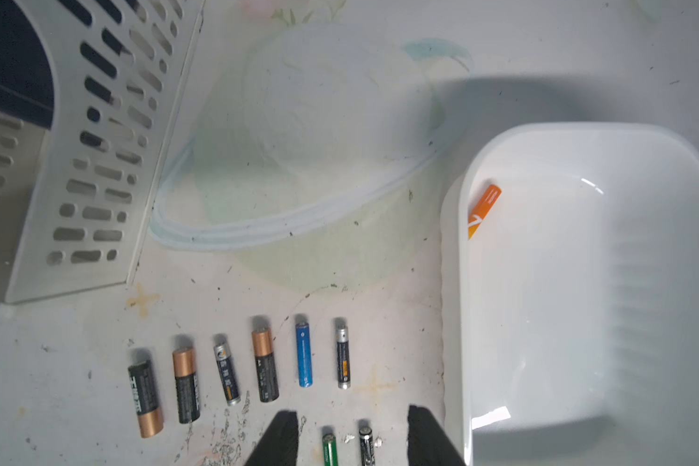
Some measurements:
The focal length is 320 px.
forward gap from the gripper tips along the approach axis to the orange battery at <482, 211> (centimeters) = 16
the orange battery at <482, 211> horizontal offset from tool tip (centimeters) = right by 10
